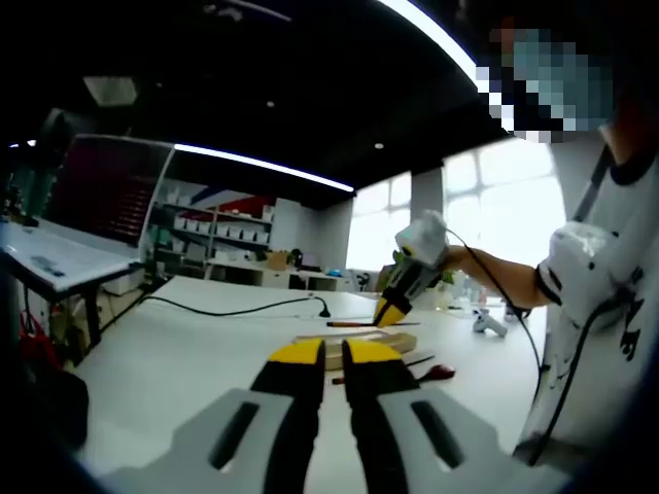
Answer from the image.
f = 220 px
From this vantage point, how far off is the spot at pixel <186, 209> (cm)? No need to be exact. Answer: 409 centimetres
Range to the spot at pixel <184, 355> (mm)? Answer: 224 millimetres
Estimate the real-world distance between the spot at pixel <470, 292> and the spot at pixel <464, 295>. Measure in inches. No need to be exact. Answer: 2 inches
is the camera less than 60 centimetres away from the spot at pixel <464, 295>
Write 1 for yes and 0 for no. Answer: 0
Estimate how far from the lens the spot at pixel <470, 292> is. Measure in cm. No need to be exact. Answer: 137 centimetres
